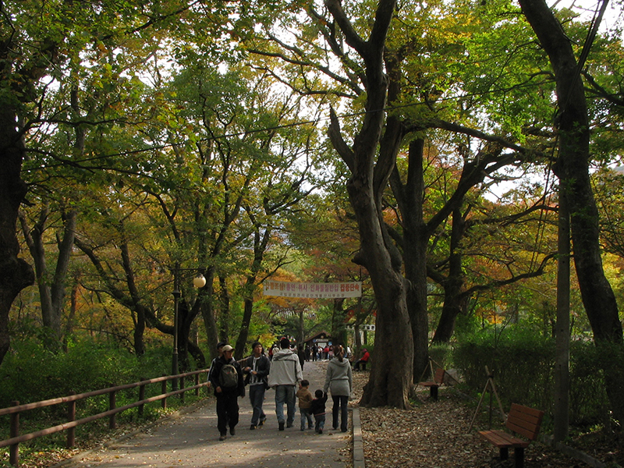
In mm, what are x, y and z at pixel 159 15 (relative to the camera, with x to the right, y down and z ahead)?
(-2969, -4244, 10846)

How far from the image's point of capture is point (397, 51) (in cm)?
1483

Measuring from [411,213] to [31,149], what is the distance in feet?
40.1

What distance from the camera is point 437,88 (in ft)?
47.5

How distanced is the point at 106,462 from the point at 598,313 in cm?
706

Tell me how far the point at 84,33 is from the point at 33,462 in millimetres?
6549

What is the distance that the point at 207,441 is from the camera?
9527 millimetres

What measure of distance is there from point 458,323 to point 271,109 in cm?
1331

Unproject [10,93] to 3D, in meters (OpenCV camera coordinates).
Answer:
(-4.71, -2.20, 8.66)

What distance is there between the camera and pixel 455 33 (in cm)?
1453

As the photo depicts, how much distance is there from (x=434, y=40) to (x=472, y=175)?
494 cm

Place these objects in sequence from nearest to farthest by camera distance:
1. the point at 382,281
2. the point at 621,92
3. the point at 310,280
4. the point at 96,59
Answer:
the point at 621,92
the point at 96,59
the point at 382,281
the point at 310,280

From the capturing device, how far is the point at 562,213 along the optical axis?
7.83 meters

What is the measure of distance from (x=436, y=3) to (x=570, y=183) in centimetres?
946

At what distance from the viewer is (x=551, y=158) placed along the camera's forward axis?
8.33m

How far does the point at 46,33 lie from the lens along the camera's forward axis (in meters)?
9.30

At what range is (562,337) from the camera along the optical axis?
7608 millimetres

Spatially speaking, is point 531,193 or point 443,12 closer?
point 443,12

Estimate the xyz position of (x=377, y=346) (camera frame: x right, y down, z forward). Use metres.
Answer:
(1.63, 2.79, 13.91)

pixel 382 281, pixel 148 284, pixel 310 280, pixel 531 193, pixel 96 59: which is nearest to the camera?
pixel 96 59

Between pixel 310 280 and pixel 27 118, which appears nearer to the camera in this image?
pixel 27 118

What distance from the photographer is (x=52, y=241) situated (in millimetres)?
30009

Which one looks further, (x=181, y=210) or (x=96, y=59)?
(x=181, y=210)
